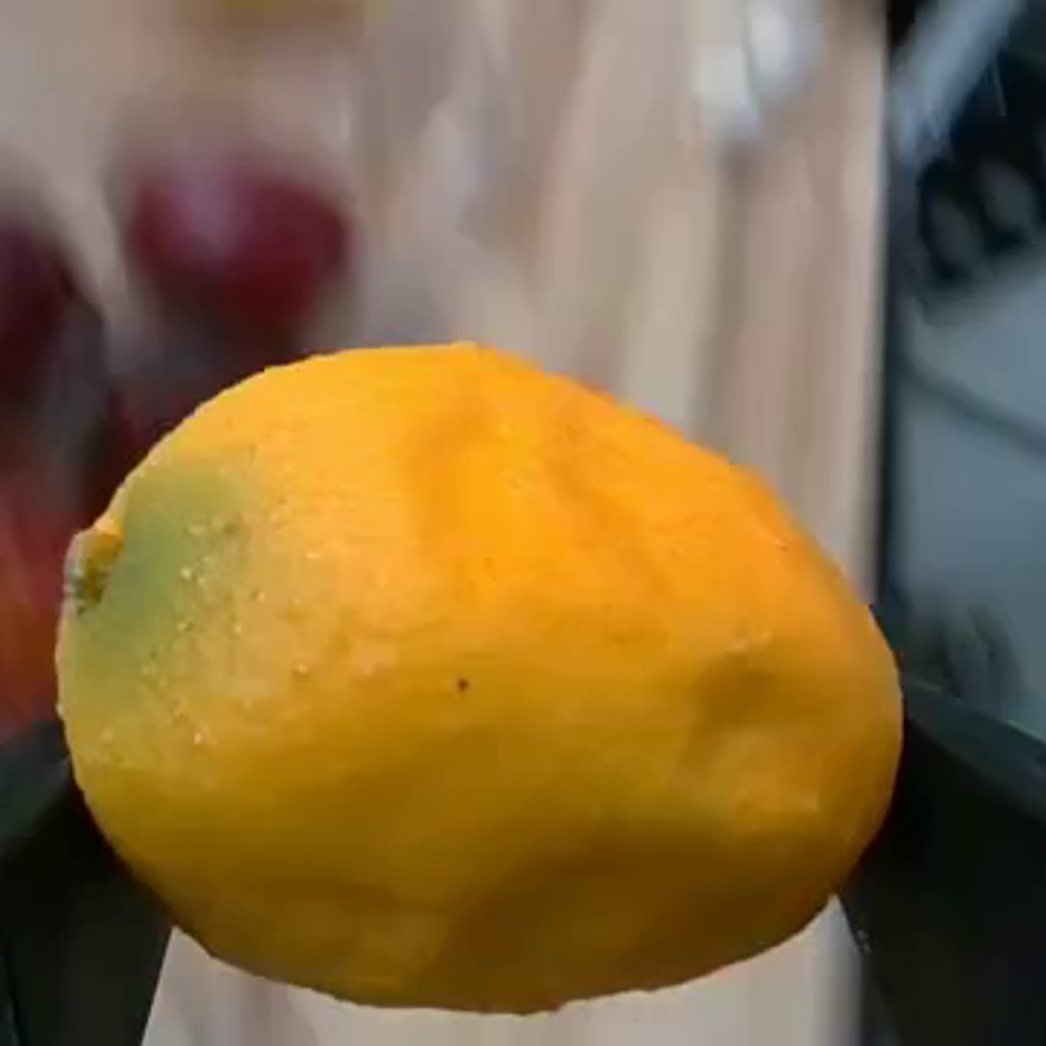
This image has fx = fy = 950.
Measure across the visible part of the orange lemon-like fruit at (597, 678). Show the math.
Real size ≈ 6.9 cm
Endpoints: (59, 678), (896, 678)
Size in pixels = 896 − 59 = 837 px
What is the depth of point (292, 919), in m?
0.069
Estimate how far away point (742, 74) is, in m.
0.495
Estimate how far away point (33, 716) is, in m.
0.224
